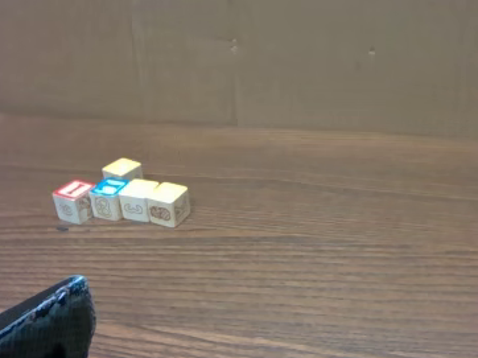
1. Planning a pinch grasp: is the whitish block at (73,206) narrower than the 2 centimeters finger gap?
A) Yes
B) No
B) No
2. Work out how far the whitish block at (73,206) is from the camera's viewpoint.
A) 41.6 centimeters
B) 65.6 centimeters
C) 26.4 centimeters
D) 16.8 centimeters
A) 41.6 centimeters
